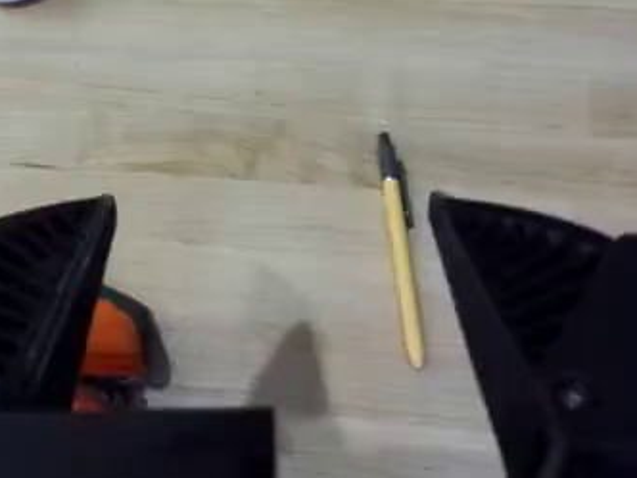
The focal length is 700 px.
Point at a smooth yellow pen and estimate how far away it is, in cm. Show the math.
Location: (403, 273)
Opposite edges: (387, 132), (417, 368)
Apparent size = sqrt((417 - 387)^2 + (368 - 132)^2) = 238 px
Actual size: about 14.6 cm
Distance = focal length * actual size / apparent size = 700 * 14.6 / 238 = 42.9 cm
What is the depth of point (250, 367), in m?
0.408
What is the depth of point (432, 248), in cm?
42.3
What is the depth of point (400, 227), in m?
0.424
